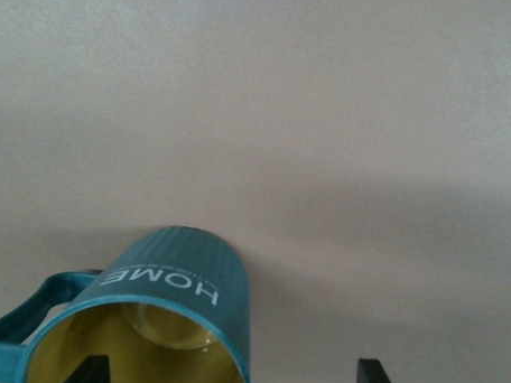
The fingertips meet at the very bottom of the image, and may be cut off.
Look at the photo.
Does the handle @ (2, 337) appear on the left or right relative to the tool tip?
left
